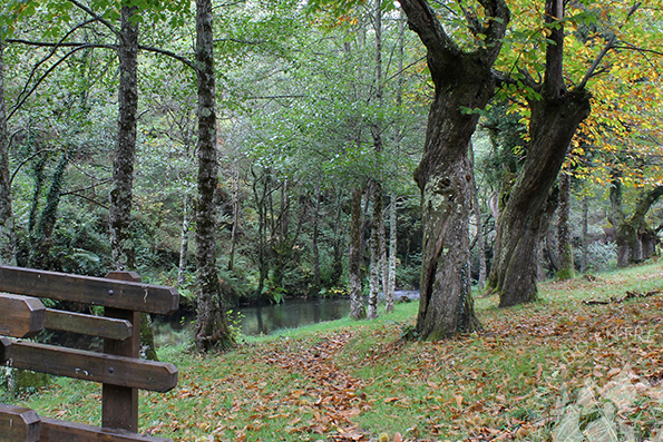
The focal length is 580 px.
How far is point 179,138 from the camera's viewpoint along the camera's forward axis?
24.3m

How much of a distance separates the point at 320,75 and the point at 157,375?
1494cm

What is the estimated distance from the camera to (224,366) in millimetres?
9831

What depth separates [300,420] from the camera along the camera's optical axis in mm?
5852

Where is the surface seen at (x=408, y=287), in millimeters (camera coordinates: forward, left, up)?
(32663, -4203, -3703)

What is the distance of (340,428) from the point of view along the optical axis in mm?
5532

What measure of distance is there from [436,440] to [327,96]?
40.4ft

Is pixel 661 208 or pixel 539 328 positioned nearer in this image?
pixel 539 328

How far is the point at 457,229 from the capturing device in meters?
8.99

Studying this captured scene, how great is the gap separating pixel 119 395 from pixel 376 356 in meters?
5.56

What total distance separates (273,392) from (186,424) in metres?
1.65

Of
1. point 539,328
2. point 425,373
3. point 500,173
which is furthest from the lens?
point 500,173

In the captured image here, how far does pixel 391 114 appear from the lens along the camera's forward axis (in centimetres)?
1530

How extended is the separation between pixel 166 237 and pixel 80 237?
458 cm

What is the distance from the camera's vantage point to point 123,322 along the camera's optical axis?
359 cm

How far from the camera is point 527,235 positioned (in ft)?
43.2

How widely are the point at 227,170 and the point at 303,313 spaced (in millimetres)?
8780

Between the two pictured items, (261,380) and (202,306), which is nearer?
(261,380)

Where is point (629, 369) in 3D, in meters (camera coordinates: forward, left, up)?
(4.94, -2.39, -1.20)

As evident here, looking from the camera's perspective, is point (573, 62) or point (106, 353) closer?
point (106, 353)

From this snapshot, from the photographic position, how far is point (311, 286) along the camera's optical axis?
3047 cm

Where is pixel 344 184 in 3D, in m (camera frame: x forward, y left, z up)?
(16.31, -0.35, 1.04)

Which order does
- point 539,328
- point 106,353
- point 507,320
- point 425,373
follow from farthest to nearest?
point 507,320
point 539,328
point 425,373
point 106,353
